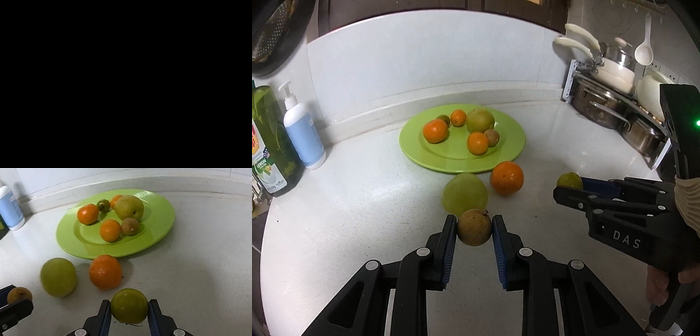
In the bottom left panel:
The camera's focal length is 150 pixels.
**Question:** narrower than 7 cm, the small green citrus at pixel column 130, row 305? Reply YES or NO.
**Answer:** YES

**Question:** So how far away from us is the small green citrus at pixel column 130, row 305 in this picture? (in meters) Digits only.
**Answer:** 0.108

